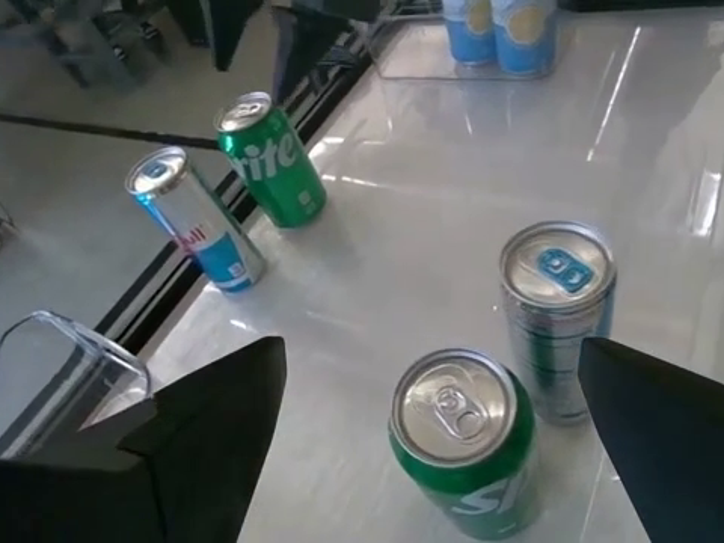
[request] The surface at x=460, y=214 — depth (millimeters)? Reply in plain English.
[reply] From the viewpoint of this photo, the surface at x=460, y=214 is 441 mm away.
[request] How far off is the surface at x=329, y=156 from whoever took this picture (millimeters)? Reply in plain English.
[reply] The distance between the lens and the surface at x=329, y=156 is 566 mm.
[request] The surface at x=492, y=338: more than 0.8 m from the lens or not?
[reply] No
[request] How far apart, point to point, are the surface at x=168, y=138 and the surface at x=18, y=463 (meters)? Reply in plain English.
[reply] The 3D distance between the surface at x=168, y=138 and the surface at x=18, y=463 comes to 3.047 m.
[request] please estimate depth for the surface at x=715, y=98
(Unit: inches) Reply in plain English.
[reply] Along the camera's viewing axis, the surface at x=715, y=98 is 16.7 in out.
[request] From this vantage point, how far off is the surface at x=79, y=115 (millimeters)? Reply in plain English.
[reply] The surface at x=79, y=115 lies at roughly 3420 mm from the camera.
